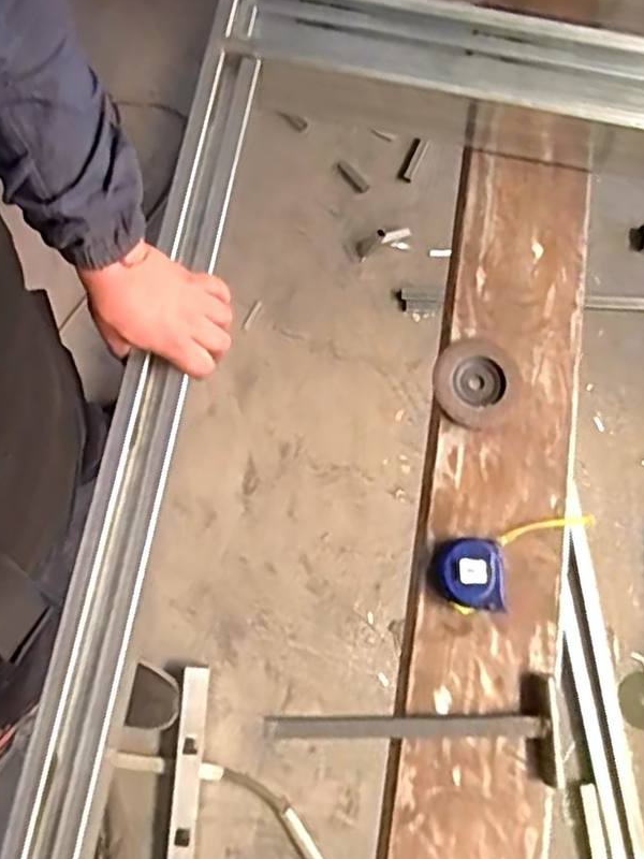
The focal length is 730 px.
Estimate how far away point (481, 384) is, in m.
0.780
